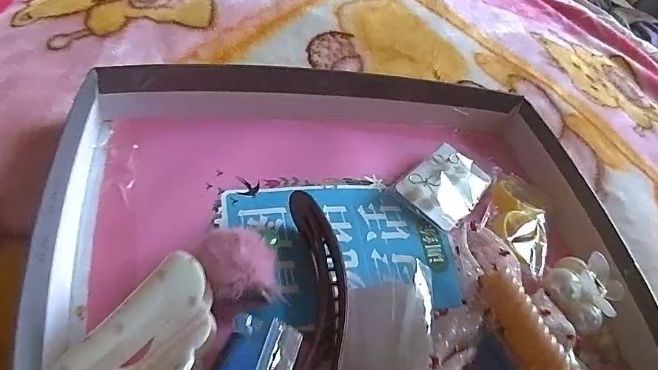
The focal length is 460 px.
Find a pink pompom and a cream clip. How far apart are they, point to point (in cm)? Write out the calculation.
Pink pompom: at (242, 271), depth ≈ 17.2 cm
Cream clip: at (140, 331), depth ≈ 14.1 cm
Offset in the image plane ≈ 3.5 cm
Depth offset = 17.2 − 14.1 = 3.1 cm
Total distance = √(offset in the image plane² + depth offset²) = √(3.5² + 3.1²) = 4.7 cm
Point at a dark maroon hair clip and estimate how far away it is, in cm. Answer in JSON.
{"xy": [320, 294], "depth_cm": 19.5}
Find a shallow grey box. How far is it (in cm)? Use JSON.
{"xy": [56, 234], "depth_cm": 16.7}
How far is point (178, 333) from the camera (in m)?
0.146
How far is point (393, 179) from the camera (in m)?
0.273
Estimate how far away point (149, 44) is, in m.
0.300
